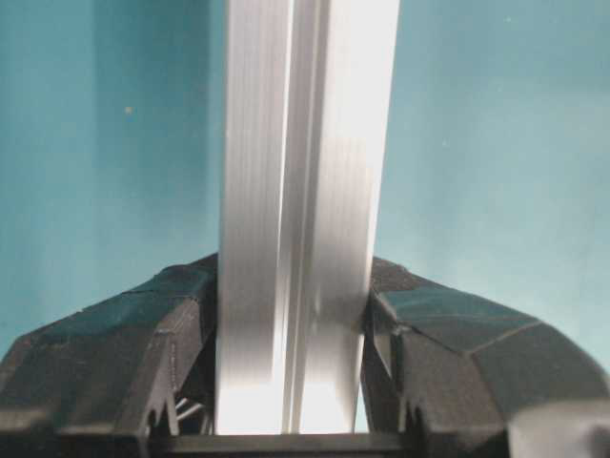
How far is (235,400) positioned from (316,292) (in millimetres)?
27

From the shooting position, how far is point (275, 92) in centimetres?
10.9

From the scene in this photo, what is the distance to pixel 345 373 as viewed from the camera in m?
0.119

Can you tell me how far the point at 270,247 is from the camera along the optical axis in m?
0.114

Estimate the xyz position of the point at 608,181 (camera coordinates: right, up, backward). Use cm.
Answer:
(13.3, 1.8, -25.6)

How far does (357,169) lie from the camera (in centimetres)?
11.1

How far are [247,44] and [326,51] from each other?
14 mm

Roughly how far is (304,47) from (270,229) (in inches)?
1.34

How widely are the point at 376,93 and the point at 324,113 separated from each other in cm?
1.0

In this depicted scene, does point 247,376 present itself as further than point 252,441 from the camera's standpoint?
Yes

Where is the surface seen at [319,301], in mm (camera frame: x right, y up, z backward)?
(5, -15, -115)

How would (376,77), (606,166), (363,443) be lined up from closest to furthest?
1. (363,443)
2. (376,77)
3. (606,166)

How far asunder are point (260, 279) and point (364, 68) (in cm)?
4.3

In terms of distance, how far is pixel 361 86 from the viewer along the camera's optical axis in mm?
108

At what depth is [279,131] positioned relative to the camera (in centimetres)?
11.0

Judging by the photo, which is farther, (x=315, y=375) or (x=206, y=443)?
(x=315, y=375)

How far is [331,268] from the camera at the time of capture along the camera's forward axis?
11.4 centimetres

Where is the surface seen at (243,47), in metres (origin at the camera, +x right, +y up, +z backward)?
(-0.009, 0.031, -0.107)

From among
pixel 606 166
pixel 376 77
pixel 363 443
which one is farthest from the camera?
pixel 606 166

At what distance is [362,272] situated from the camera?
0.376 feet

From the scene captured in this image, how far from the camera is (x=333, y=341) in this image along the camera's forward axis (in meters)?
0.117

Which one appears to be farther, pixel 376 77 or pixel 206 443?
pixel 376 77
